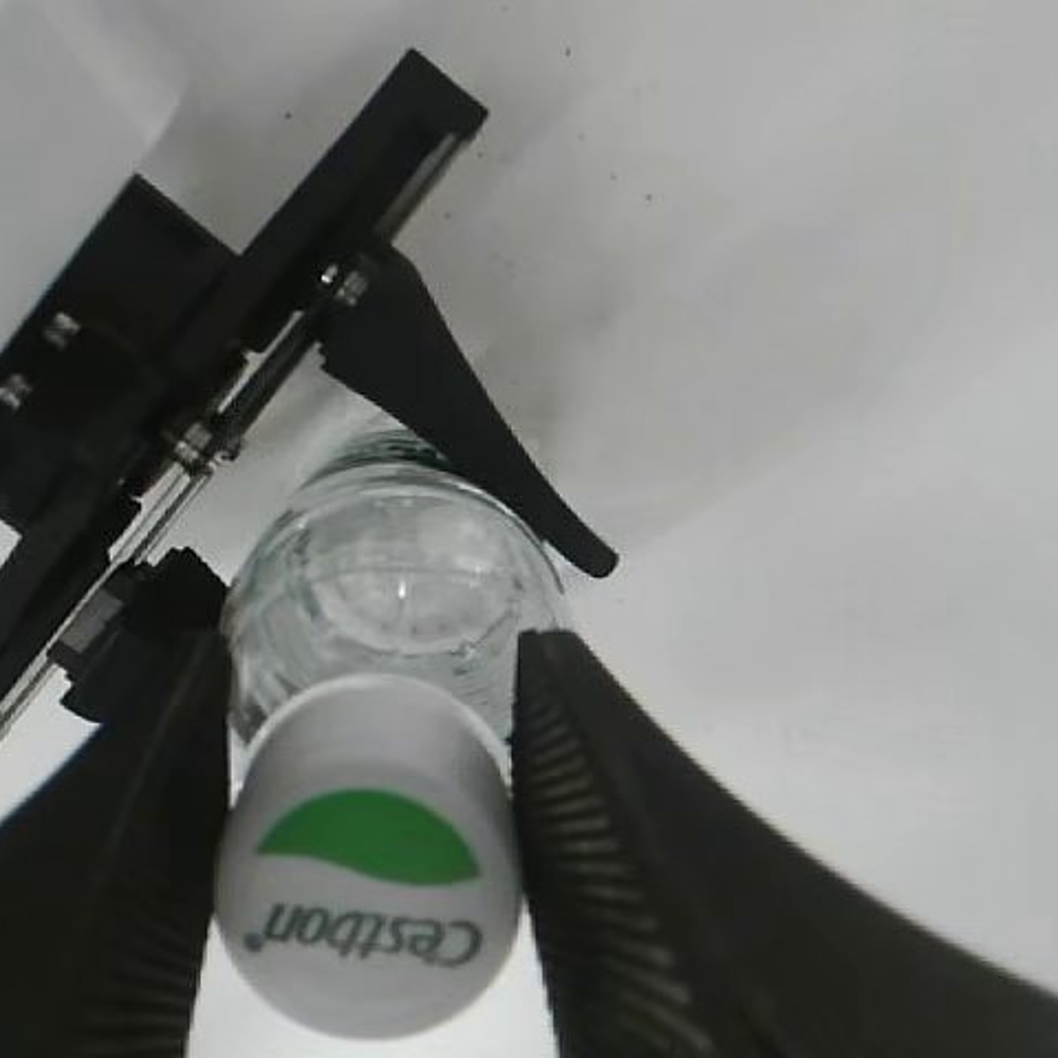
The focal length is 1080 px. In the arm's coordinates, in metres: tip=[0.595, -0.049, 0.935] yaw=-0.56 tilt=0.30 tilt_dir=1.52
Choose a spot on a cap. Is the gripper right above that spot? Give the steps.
Cap: at (364, 893)
Going straight down, the gripper lands at: (376, 715)
Error right in the picture ≈ 0.001 m
Error up in the picture ≈ -0.013 m
Picture right, in the arm's axes = (cos(yaw), sin(yaw)) = (cos(-0.56), sin(-0.56)) = (0.847, -0.531)
Picture up, in the arm's axes = (-sin(yaw), cos(yaw)) = (0.531, 0.847)
Move = error right × picture right + error up × picture up = 0.001 × (0.847, -0.531) + (-0.013) × (0.531, 0.847) = (-0.006, -0.012) m
Goal = tip + move = (0.595, -0.049) + (-0.006, -0.012) = (0.589, -0.061) m
Length of the move = √((-0.006)² + (-0.012)²) = 0.013 m
Lined up (within 0.02 m)? 0.013 < 0.02, so yes
